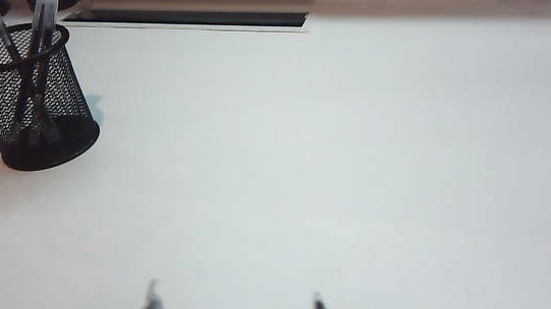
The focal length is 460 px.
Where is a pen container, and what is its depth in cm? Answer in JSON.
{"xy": [30, 99], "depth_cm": 36.4}
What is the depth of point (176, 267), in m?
0.294
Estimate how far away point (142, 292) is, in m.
0.280
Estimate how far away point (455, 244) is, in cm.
29.2
